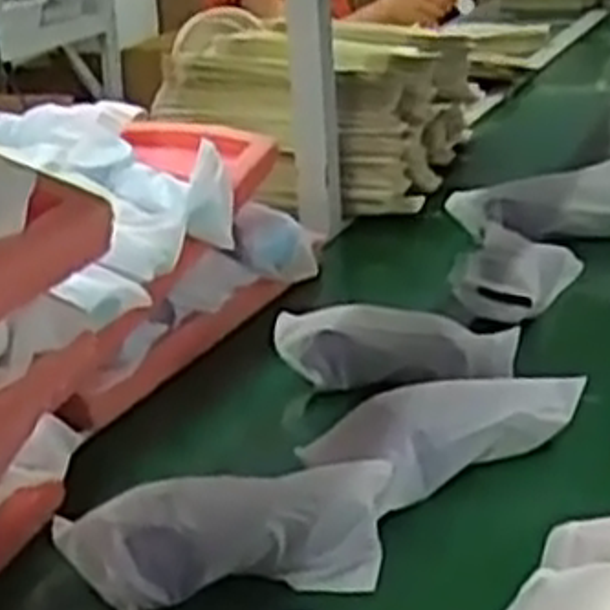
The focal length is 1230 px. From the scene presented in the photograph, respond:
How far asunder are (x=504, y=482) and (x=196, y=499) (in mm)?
248

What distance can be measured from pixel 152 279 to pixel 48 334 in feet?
0.888

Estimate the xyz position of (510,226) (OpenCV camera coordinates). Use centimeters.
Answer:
(21.8, -8.5, 132.5)

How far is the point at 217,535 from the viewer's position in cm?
72.8

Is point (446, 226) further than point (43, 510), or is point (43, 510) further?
point (446, 226)

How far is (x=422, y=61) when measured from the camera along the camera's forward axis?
1.533 meters

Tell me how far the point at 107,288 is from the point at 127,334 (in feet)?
0.183

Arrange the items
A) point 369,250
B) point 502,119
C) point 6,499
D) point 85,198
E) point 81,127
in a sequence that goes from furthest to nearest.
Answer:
point 502,119 > point 369,250 > point 81,127 > point 6,499 > point 85,198

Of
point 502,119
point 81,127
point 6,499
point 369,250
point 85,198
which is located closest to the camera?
point 85,198

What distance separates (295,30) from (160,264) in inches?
14.43

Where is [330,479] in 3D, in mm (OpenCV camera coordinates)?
(15, 106, 761)

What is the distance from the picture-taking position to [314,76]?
128.2cm

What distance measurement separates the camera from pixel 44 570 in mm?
784

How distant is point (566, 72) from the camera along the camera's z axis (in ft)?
9.416

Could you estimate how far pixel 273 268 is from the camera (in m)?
1.168

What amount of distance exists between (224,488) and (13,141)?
0.574 meters

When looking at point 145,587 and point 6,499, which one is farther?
point 6,499

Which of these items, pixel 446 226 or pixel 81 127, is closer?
pixel 81 127

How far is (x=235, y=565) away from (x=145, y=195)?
1.331 ft

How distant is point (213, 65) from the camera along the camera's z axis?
4.837ft

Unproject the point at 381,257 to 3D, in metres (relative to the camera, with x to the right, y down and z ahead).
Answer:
(0.087, -0.054, 1.401)

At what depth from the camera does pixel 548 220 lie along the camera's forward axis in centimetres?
134.7

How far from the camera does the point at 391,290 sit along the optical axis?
1365 mm
